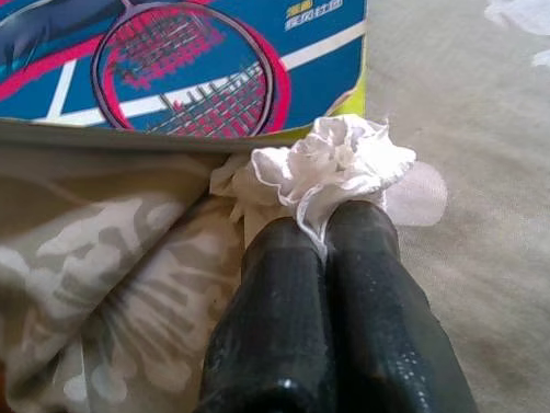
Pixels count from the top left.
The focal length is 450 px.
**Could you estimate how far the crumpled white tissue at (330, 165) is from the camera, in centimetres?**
9.3 centimetres

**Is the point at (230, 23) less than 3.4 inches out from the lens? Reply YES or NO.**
NO

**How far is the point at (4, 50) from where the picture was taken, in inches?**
4.4 inches

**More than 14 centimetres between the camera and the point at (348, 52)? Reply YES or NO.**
NO

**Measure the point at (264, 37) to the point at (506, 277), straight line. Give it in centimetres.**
8.2 centimetres

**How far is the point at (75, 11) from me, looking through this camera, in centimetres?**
11.7 centimetres

